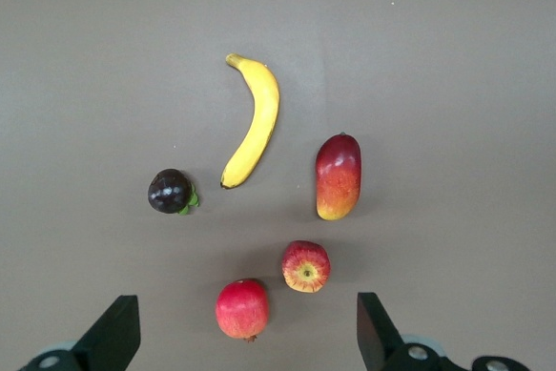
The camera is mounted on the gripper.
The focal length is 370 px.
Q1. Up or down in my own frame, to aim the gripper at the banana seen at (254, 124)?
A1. Up.

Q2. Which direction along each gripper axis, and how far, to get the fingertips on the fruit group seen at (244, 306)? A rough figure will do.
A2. Left by 3 centimetres / down by 16 centimetres / forward by 33 centimetres.

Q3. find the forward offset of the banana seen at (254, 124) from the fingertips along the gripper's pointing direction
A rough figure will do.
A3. 35 centimetres.

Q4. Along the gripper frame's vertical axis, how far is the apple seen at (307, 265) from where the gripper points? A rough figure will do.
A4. Down by 11 centimetres.

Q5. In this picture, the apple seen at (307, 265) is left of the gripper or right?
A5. Right.

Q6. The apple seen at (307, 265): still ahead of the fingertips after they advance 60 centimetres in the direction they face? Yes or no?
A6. No.

